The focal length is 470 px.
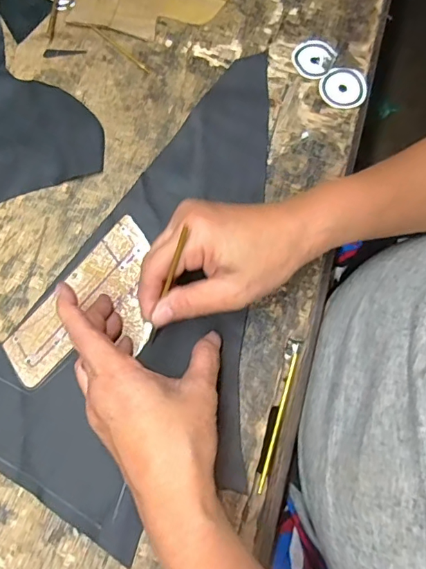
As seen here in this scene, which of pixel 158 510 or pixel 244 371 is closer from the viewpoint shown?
pixel 158 510

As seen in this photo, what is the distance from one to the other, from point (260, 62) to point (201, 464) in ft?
1.034

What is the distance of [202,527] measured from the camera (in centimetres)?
24.8

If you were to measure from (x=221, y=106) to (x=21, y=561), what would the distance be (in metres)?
0.353

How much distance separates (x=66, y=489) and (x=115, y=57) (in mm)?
337

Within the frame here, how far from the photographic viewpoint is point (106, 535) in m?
0.310

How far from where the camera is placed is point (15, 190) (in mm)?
352

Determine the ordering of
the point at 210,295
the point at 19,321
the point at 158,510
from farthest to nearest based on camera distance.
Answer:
the point at 19,321 → the point at 210,295 → the point at 158,510

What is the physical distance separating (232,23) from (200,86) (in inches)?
2.83

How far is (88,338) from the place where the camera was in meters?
0.272

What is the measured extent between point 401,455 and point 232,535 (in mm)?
99

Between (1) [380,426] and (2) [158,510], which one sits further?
(1) [380,426]

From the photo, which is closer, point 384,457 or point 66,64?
point 384,457

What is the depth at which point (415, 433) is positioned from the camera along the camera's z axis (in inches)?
10.33

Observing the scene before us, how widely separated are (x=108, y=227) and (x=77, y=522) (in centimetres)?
19.8

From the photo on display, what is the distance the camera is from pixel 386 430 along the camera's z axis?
28.0 cm

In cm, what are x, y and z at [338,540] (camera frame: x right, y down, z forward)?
(7.3, 15.0, 30.2)

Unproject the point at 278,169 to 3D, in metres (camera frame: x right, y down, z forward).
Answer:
(0.052, -0.093, 0.373)

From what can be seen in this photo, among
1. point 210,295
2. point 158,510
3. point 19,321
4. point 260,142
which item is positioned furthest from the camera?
point 260,142

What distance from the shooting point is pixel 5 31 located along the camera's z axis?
38.0 cm

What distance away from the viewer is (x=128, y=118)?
1.224 ft

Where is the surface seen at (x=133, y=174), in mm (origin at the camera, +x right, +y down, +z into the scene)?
(-64, -88, 363)

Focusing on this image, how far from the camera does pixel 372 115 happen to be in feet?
4.014
